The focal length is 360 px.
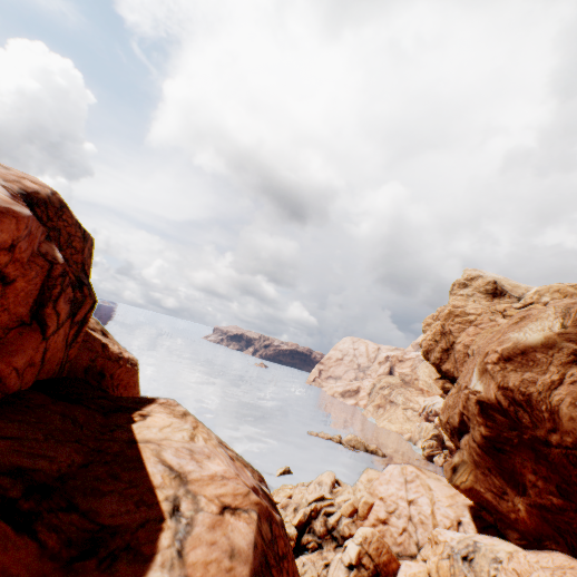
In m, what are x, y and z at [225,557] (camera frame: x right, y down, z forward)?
(-1.54, 6.50, 8.22)

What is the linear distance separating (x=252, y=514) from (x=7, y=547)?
19.1 feet

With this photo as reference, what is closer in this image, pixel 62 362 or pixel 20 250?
pixel 20 250

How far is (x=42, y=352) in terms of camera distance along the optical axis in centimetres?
1216

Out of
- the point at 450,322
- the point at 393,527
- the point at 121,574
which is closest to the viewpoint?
the point at 121,574

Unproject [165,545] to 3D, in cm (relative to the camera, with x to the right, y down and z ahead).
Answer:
(-287, 598, 785)

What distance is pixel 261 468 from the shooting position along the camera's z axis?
51.6 meters

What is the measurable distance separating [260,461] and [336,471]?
14.3 meters

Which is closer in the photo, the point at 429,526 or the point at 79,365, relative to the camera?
the point at 79,365

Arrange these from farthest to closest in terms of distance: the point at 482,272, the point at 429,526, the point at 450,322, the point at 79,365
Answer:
the point at 482,272, the point at 450,322, the point at 429,526, the point at 79,365

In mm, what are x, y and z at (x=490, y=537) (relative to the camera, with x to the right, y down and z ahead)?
(13661, 17030, 24381)

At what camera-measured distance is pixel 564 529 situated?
815 inches

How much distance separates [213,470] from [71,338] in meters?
9.83

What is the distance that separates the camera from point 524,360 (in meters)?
21.0

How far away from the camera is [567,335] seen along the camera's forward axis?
1964 centimetres

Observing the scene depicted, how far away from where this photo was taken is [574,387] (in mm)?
18783

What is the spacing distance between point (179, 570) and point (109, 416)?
619cm

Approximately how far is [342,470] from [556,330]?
5052 centimetres

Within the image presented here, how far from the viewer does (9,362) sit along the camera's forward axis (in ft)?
33.9

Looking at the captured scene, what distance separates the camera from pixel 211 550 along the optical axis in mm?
8208

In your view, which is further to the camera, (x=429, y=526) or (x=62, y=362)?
(x=429, y=526)

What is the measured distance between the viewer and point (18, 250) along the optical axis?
10.0 m

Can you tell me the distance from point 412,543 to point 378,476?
5.95 metres
